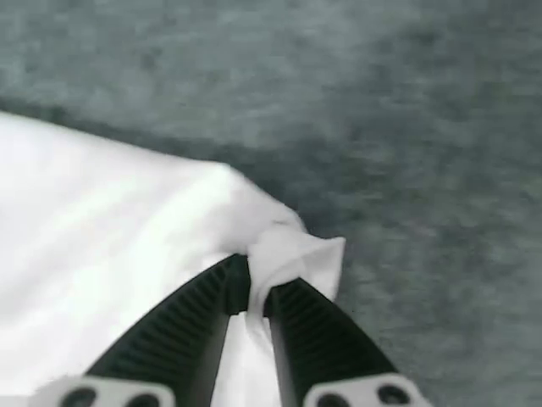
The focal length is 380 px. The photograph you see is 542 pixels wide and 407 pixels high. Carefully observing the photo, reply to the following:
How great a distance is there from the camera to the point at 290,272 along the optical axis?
0.125 m

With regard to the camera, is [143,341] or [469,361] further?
[469,361]

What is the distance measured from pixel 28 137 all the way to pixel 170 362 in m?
0.090

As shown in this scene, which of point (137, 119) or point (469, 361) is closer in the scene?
point (137, 119)

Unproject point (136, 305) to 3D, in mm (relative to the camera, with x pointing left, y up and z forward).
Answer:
(50, -36, 136)

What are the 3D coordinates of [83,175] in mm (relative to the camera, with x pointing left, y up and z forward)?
(62, 9, 122)

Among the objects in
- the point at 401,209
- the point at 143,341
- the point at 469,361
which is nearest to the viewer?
the point at 143,341

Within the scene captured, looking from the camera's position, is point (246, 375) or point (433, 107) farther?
point (246, 375)

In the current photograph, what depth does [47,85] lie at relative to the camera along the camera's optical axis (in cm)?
12.0

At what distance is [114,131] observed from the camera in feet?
0.409

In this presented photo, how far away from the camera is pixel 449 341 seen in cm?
15.3

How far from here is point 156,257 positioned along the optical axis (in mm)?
131

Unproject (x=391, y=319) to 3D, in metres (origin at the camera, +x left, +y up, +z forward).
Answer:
(-0.044, -0.045, 0.149)

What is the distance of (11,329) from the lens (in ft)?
0.456

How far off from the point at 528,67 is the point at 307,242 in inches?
3.55

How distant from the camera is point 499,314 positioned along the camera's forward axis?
0.149 metres

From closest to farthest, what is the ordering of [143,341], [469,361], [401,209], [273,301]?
[143,341] → [273,301] → [401,209] → [469,361]

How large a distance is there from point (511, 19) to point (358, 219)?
7.8cm

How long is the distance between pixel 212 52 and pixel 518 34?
3.74 inches

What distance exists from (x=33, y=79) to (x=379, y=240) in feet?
0.414

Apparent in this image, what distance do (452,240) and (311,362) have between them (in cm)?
8.0

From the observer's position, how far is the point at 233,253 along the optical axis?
13.0cm

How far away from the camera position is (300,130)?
0.413 ft
